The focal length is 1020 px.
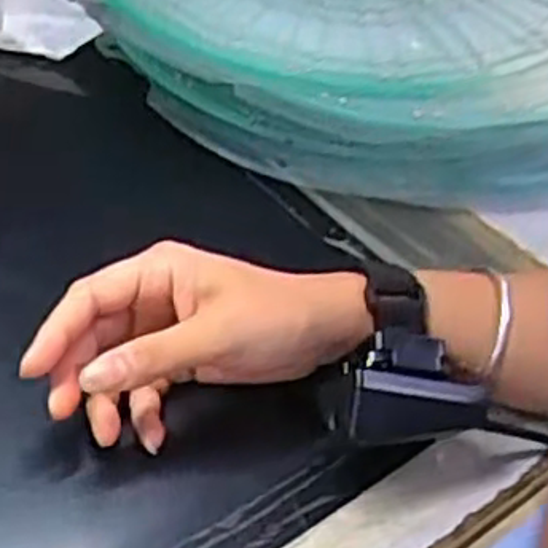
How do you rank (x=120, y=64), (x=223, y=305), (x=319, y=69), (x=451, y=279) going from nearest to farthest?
(x=223, y=305)
(x=451, y=279)
(x=319, y=69)
(x=120, y=64)

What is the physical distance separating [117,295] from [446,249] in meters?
0.232

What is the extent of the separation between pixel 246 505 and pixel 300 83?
0.235 m

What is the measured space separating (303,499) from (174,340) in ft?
0.308

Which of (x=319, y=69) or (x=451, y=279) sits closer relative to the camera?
(x=451, y=279)

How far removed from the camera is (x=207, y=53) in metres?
0.573

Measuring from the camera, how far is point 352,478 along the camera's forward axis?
0.462 m

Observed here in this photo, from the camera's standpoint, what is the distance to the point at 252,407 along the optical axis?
481 millimetres

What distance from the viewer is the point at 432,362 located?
1.463ft

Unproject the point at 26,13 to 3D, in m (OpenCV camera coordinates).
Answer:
(-0.162, -0.170, 0.654)

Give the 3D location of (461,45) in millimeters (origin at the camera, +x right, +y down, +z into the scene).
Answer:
(105, -129, 588)

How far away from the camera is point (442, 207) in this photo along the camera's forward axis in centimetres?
60.7

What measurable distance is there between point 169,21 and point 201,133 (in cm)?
6.7

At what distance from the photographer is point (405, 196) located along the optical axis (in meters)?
0.601

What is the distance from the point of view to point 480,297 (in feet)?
1.574

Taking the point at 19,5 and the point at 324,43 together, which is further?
the point at 19,5

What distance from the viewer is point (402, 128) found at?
565 millimetres

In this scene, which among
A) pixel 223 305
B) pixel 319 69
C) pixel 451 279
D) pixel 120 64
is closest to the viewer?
pixel 223 305

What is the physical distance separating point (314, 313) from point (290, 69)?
17.2 cm

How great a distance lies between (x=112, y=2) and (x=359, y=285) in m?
0.246

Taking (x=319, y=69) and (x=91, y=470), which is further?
(x=319, y=69)

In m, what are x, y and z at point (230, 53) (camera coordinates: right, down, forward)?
(-0.025, -0.124, 0.570)

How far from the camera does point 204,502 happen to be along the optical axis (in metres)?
0.439
